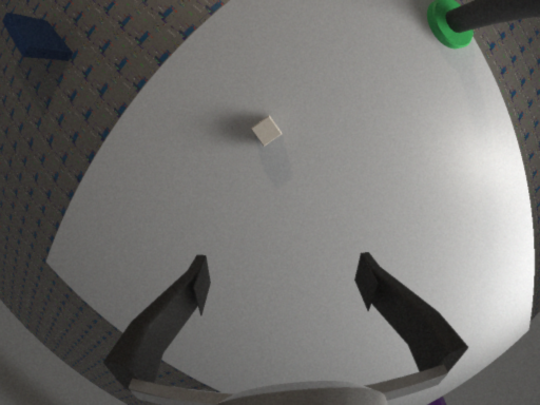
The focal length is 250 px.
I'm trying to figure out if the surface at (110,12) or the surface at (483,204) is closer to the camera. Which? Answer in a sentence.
Pretty sure it's the surface at (483,204).

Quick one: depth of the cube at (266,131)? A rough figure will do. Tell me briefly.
Roughly 31 cm.

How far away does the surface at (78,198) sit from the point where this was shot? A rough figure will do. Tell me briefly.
About 38 cm.

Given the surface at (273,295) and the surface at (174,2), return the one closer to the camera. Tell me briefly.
The surface at (273,295), by the look of it.

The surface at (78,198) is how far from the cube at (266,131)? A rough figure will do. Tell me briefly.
About 38 cm, straight-line.

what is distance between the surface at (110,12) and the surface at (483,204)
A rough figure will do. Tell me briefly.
Around 183 cm.

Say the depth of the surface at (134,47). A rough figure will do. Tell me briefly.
103 cm or so.

